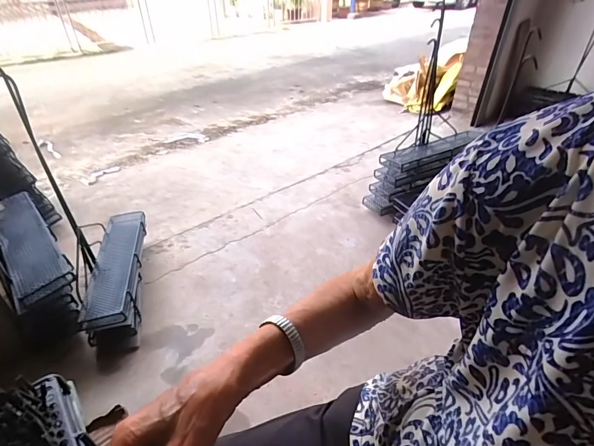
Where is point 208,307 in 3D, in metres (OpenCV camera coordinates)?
(-0.344, 0.325, 1.338)

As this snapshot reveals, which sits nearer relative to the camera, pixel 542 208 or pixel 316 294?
pixel 542 208

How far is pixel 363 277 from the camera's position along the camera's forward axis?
0.407 meters

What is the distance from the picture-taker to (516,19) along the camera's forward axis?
6.807ft

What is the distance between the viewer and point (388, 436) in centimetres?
39.9

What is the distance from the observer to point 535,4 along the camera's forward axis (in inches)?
81.70

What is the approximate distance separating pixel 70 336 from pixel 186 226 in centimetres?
76.4

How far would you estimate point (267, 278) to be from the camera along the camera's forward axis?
1.485m

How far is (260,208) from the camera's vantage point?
1884 millimetres

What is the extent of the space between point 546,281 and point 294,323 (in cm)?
22.4

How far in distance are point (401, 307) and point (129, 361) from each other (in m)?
1.092

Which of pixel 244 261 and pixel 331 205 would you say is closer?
pixel 244 261

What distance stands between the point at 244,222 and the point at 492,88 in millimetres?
1876

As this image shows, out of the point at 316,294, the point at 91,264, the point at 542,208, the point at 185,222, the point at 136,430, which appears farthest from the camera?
the point at 185,222

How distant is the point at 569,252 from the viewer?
0.647 ft

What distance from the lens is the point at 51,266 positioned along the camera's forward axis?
3.354ft

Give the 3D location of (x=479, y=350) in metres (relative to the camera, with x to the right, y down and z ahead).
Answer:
(0.132, 0.093, 0.265)

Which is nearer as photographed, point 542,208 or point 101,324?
point 542,208

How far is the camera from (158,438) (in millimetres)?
246

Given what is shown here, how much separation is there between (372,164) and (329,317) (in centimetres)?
191.4

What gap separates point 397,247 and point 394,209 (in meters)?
1.457

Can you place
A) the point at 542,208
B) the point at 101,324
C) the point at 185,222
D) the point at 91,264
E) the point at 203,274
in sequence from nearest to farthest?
the point at 542,208 → the point at 101,324 → the point at 91,264 → the point at 203,274 → the point at 185,222

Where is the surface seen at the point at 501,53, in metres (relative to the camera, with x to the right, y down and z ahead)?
(1.214, -1.015, 2.180)
